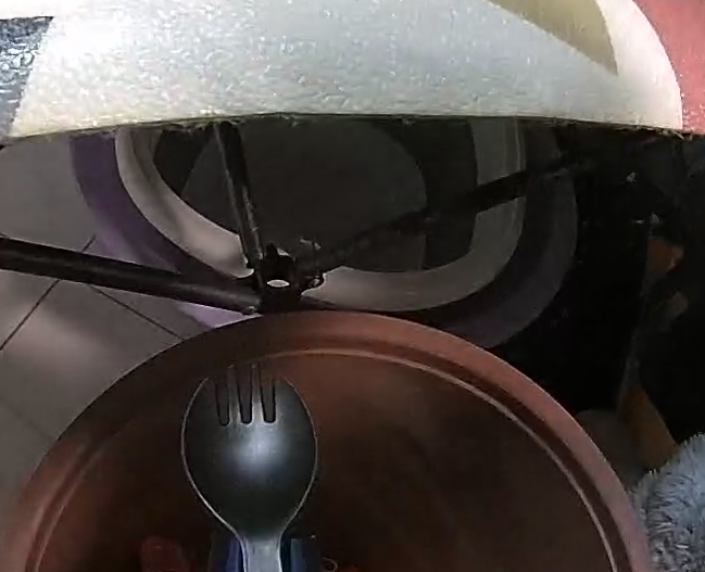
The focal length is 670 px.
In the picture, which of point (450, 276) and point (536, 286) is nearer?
point (450, 276)

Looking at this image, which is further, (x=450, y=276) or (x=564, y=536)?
(x=450, y=276)

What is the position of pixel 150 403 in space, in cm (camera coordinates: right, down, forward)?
(-7.2, 4.1, 22.9)

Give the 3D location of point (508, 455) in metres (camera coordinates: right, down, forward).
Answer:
(0.071, 0.073, 0.286)

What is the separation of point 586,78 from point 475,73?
0.106ft

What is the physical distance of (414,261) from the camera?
469 mm

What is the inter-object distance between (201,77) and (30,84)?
0.030 m

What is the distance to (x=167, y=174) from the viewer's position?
18.35 inches

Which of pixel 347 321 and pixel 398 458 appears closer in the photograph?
pixel 347 321

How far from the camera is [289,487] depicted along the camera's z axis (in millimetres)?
123

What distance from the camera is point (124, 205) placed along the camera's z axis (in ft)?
1.487

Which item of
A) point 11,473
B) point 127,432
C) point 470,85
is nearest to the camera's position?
point 470,85

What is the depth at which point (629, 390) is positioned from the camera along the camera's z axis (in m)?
0.701

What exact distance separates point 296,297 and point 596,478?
0.190m

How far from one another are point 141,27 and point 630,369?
2.302 feet

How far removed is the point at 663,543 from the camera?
31.6 centimetres

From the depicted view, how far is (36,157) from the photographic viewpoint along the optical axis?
2.277 feet

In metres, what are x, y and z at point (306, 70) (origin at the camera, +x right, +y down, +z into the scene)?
(-0.008, -0.040, 0.120)

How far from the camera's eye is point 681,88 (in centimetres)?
16.2

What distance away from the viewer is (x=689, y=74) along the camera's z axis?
16.6 centimetres

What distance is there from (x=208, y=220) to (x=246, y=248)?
0.248 feet

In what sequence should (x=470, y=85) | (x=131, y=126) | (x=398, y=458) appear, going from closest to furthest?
(x=131, y=126), (x=470, y=85), (x=398, y=458)

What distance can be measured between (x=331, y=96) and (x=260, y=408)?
6.3cm
